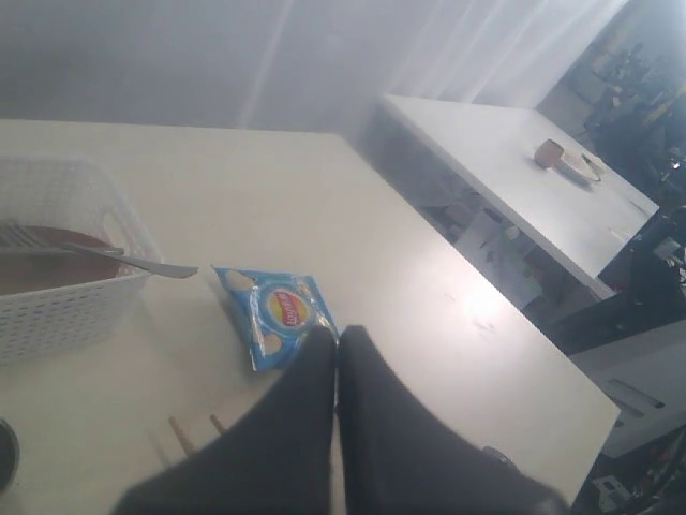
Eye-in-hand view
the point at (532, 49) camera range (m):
2.067
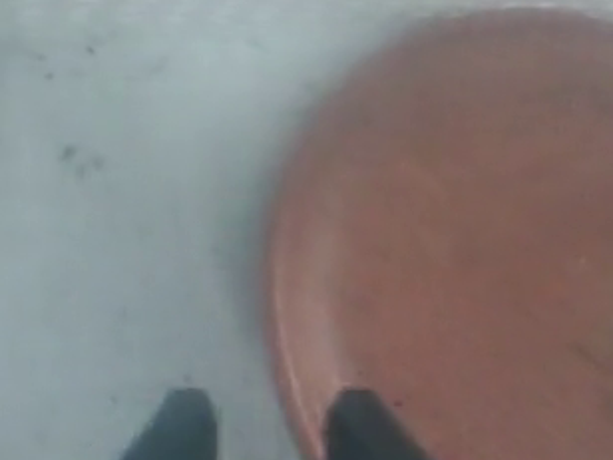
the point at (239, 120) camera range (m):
0.213
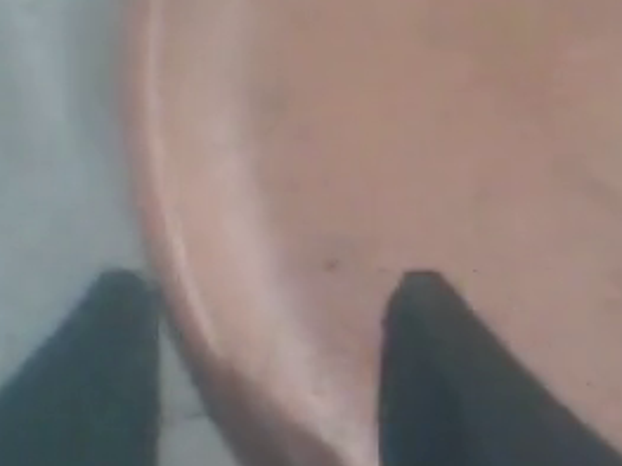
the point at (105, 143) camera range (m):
0.160
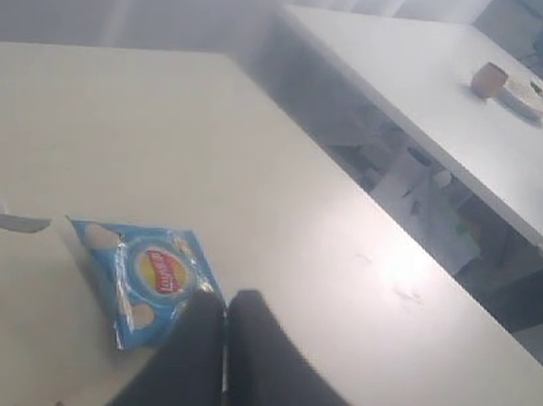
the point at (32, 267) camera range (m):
0.532
